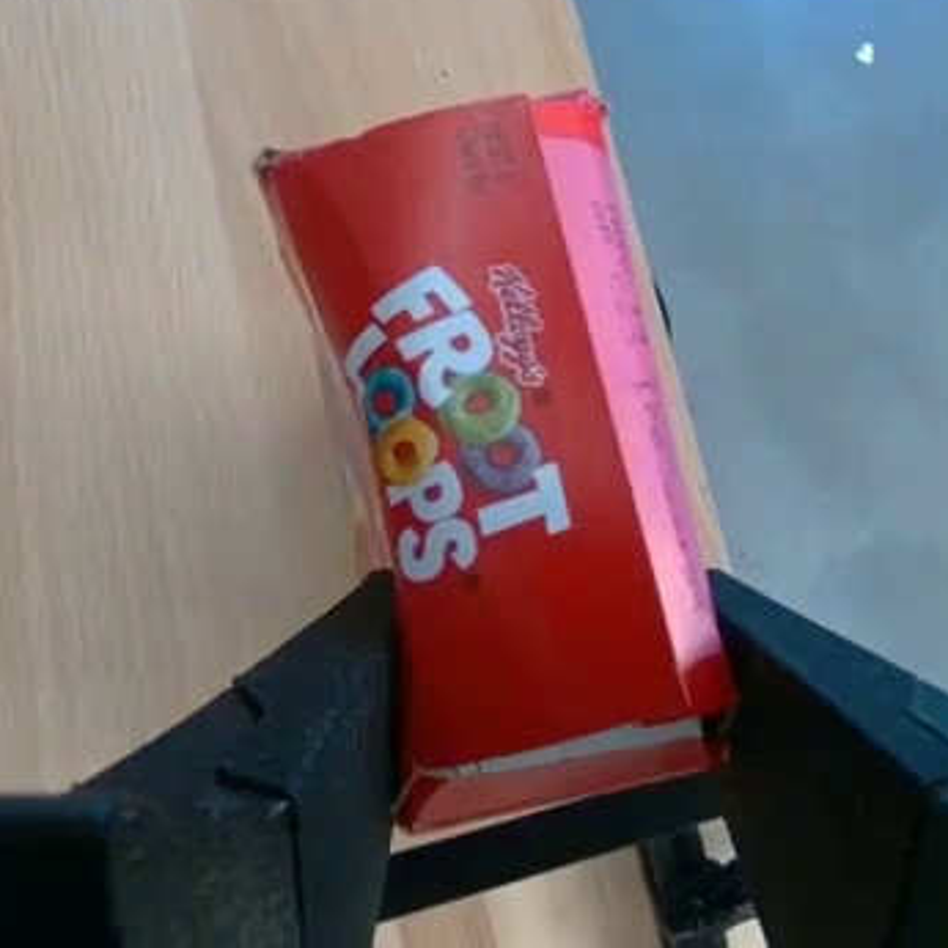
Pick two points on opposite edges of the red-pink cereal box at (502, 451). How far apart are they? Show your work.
Actual size ≈ 7.0 cm
Endpoints: (429, 114), (578, 799)
Size in pixels = √((578 − 429)² + (799 − 114)²) = 701 px
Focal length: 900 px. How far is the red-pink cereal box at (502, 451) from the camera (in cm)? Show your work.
Depth = focal length × actual size / size in pixels = 900 × 7.0 / 701 = 9.0 cm
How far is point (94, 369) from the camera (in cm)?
20.1
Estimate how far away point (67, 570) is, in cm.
19.2
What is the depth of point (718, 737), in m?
0.088
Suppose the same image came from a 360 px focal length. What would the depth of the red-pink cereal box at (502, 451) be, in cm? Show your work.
Depth = focal length × actual size / size in pixels = 360 × 7.0 / 701 = 3.6 cm
